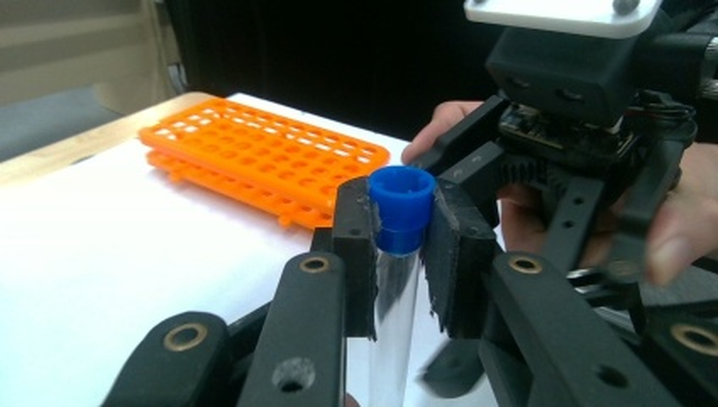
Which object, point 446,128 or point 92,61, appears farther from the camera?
point 92,61

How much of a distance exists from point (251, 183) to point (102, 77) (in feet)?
5.034

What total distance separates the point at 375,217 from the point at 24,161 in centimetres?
52.2

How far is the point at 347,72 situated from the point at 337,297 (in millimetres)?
1173

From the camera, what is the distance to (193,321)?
62 millimetres

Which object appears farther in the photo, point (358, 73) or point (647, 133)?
point (358, 73)

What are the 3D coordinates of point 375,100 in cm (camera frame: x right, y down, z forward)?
(5.1, -32.1, 115.1)

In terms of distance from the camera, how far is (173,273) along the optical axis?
0.971 feet

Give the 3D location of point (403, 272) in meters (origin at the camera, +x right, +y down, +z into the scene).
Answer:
(0.014, 0.021, 0.113)

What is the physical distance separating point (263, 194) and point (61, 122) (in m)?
2.054

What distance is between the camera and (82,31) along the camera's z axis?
1.338 m

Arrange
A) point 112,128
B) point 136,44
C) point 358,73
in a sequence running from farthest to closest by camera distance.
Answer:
point 136,44
point 358,73
point 112,128

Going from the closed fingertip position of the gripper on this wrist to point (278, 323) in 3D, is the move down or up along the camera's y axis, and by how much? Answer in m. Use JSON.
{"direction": "down", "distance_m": 0.017}

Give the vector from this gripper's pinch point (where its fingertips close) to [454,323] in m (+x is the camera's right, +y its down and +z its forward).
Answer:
(0.012, 0.026, -0.026)

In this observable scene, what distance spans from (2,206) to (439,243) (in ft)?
1.410

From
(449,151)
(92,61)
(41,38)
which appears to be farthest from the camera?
(92,61)

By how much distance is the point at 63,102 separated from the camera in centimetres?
200.0

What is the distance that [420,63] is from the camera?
1.020 metres

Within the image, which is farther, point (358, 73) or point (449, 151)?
point (358, 73)

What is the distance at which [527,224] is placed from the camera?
17.8 cm

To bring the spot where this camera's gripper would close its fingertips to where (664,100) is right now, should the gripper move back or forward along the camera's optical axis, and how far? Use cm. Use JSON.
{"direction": "forward", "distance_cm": 2.5}

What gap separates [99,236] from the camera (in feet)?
1.052

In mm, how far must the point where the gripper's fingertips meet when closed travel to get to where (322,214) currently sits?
231

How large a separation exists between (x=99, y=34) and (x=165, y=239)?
150.4 cm

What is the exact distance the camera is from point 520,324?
2.40 inches

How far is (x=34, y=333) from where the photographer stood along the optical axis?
244 millimetres

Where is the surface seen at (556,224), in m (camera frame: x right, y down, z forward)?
(0.062, 0.007, 0.115)
